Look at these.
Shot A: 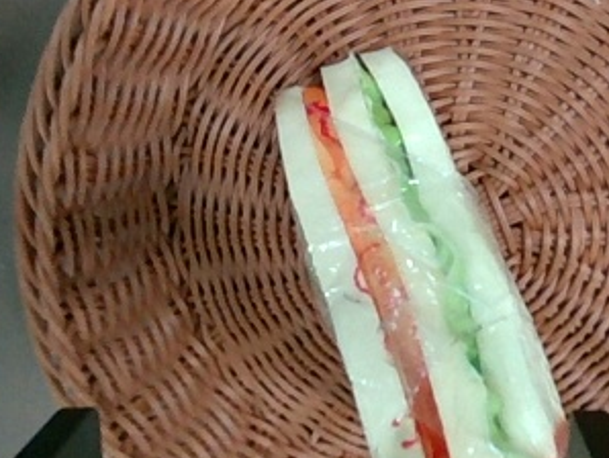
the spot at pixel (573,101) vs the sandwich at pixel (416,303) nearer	the sandwich at pixel (416,303)
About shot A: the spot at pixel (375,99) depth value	25.0 centimeters
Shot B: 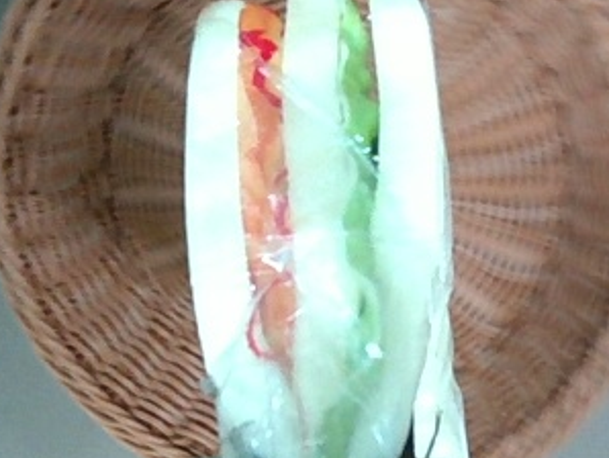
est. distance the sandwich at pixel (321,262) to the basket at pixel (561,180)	24.0 centimeters
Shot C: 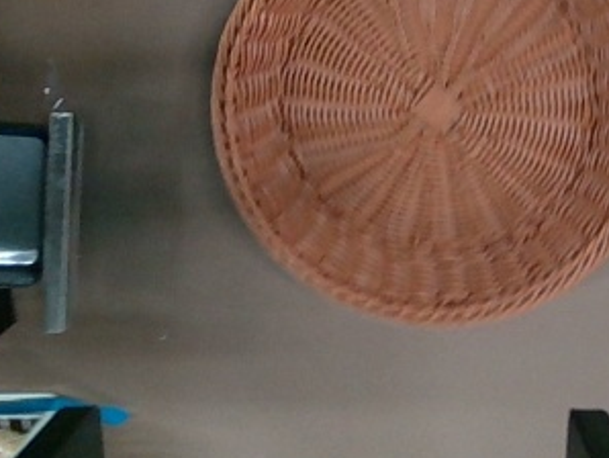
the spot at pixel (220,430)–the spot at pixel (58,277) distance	20.4 centimeters
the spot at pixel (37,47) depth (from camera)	59.1 centimeters
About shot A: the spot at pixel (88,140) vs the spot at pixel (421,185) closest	the spot at pixel (421,185)
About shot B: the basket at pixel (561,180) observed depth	34.1 centimeters
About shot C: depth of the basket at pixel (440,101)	53.4 centimeters
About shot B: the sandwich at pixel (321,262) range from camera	13.0 centimeters
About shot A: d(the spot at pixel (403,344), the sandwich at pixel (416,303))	1.1 centimeters
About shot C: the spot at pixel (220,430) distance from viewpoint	69.6 centimeters
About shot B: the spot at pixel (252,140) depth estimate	13.8 centimeters
